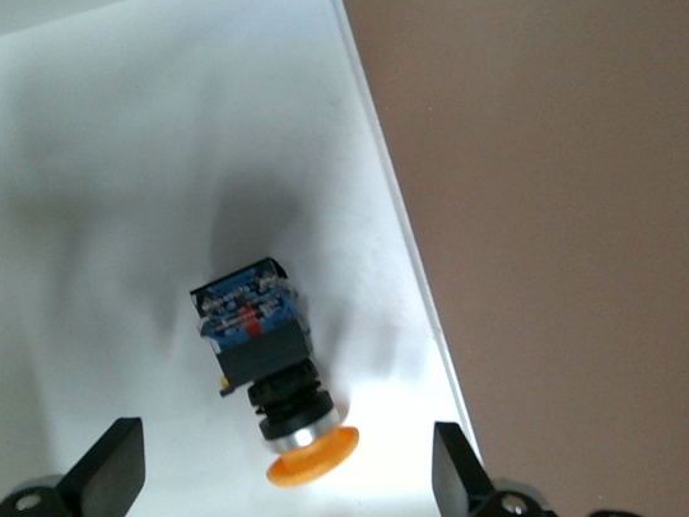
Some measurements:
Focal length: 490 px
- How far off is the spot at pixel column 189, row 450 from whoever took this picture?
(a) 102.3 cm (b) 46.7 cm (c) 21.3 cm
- c
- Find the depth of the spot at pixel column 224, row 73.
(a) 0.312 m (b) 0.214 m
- b
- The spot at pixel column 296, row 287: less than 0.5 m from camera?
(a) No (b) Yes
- b
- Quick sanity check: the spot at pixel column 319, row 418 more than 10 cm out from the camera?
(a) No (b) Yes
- b
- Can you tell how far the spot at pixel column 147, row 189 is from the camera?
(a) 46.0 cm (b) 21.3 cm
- b
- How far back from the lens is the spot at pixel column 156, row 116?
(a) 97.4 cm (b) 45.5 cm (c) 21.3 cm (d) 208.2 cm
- c
